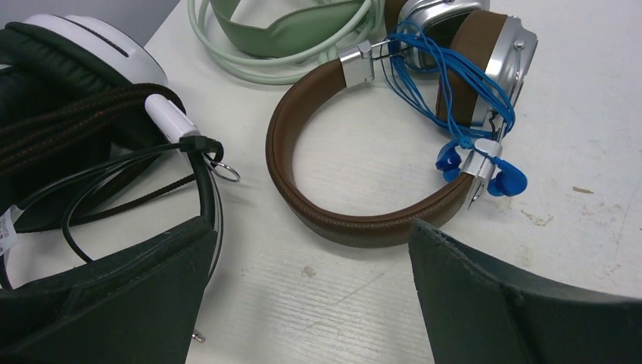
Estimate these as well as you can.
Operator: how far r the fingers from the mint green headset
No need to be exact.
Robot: Measured from the fingertips, the mint green headset is 19 centimeters away.
